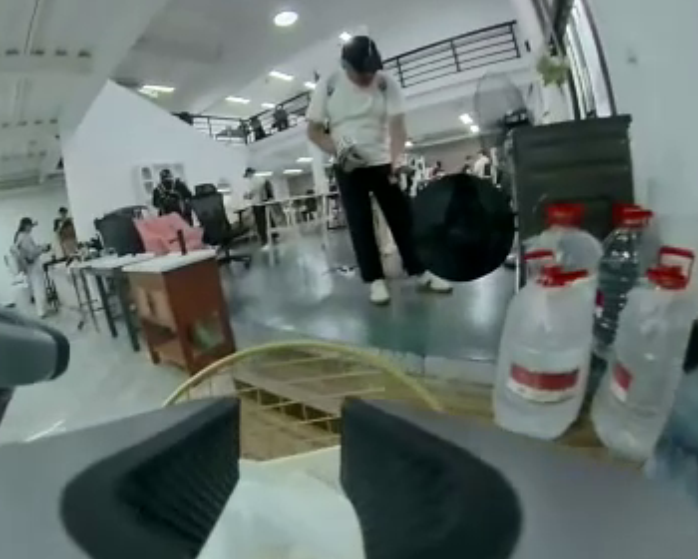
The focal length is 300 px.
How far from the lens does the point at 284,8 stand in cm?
476.3

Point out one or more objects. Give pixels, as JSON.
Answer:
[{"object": "basket", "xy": [290, 356]}]

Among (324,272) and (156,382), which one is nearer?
(156,382)

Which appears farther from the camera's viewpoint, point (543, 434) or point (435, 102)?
point (435, 102)

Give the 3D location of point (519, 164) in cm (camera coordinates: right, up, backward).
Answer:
(70.3, 44.2, -112.2)

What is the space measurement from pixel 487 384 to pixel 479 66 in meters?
6.18

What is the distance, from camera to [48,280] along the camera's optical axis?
3.40 meters

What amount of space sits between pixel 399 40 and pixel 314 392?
6881 mm

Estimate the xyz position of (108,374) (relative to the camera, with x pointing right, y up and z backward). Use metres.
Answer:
(-1.841, -0.804, -1.861)

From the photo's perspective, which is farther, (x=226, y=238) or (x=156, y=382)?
(x=226, y=238)

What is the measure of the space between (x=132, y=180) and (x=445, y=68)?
20.873ft

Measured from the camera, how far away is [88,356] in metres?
2.14

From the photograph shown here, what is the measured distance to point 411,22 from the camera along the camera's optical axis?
16.233ft

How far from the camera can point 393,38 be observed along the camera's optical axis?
207.52 inches

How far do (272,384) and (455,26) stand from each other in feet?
22.66

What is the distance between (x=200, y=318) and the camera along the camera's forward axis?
1.68m

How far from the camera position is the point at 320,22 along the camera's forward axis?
518.0 cm

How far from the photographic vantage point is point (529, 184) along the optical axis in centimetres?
112.5
